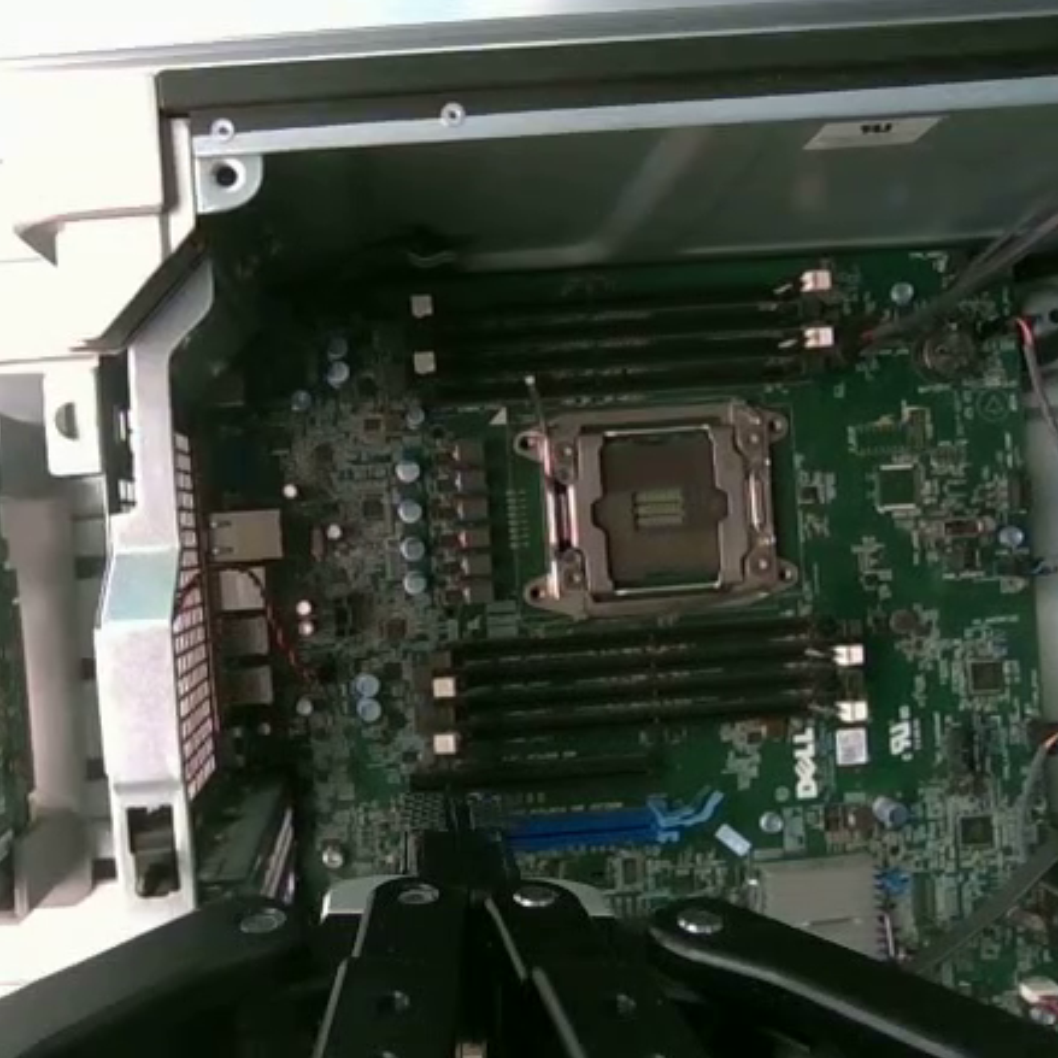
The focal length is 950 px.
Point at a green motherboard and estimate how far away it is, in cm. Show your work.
Position in the image: (782, 716)
Edges: (290, 635), (1032, 598)
Size in pixels = sqrt((1032 - 290)^2 + (635 - 598)^2) = 743 px
Real size ≈ 28.1 cm
Distance from the camera = focal length * real size / size in pixels = 950 * 28.1 / 743 = 35.9 cm
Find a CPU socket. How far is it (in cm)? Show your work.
Position in the image: (659, 509)
Edges: (545, 517), (769, 502)
Size in pixels = sqrt((769 - 545)^2 + (517 - 502)^2) = 225 px
Real size ≈ 8.4 cm
Distance from the camera = focal length * real size / size in pixels = 950 * 8.4 / 225 = 35.5 cm
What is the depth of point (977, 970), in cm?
35.9
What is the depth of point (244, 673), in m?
0.338
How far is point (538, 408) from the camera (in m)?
0.353
